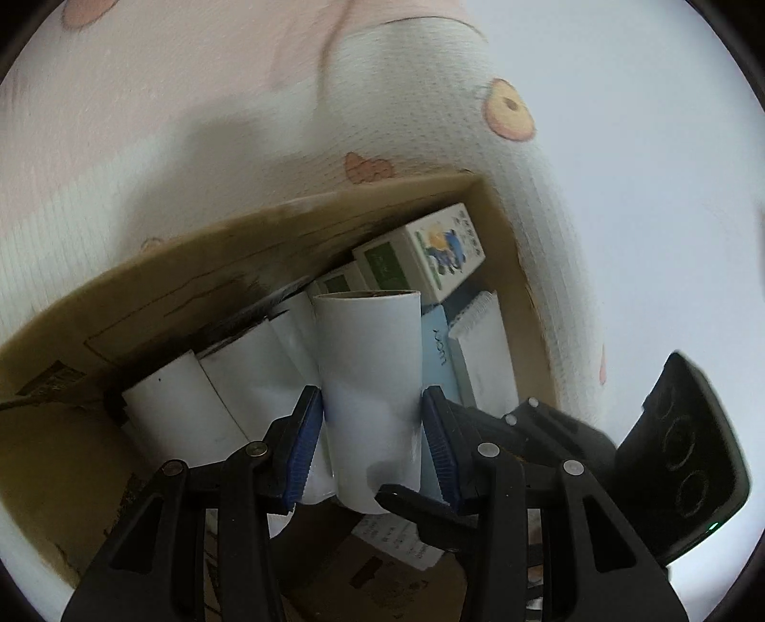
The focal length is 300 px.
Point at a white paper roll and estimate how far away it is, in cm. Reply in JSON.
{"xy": [370, 333], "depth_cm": 10.2}
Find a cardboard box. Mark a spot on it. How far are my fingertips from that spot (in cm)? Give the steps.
Where the fingertips would meet: pixel (377, 395), depth ≈ 13.1 cm
Cardboard box: pixel (429, 255), depth ≈ 16.8 cm
Forward = object depth − fingertip depth = 16.8 − 13.1 = 3.7 cm
Right of the fingertips ≈ 3.0 cm
Down from the fingertips ≈ -7.2 cm
Total distance = √(forward² + right² + down²) = √(3.7² + 3.0² + (-7.2)²) = 8.6 cm
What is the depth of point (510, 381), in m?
0.251
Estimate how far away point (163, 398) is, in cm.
10.0
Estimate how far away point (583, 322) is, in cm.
22.4
